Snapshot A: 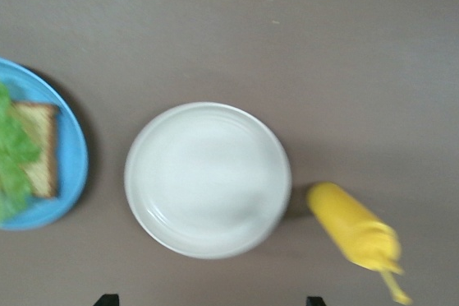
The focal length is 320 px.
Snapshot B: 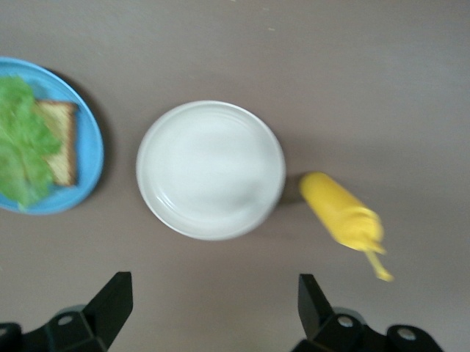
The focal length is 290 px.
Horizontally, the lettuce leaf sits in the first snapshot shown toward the left.
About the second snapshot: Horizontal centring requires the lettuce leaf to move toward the right.
